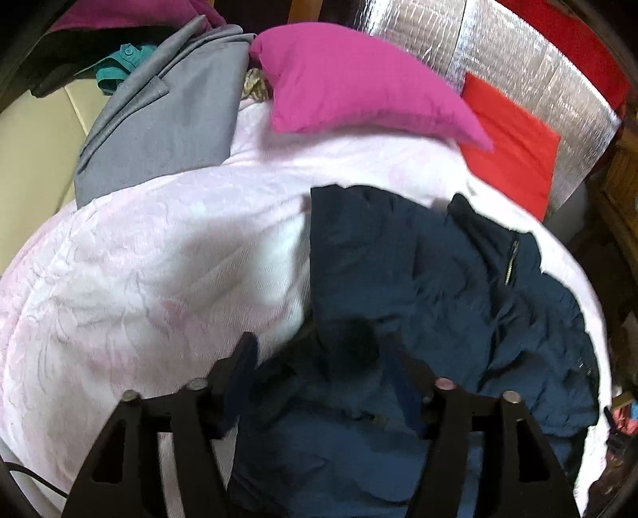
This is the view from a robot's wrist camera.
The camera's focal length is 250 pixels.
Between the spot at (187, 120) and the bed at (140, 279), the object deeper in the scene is the spot at (187, 120).
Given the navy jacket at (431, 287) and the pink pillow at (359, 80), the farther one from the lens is the pink pillow.
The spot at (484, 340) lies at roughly 0.147 meters from the camera.
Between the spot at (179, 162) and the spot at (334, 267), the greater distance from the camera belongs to the spot at (179, 162).
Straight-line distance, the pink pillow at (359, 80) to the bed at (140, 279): 0.318 meters.
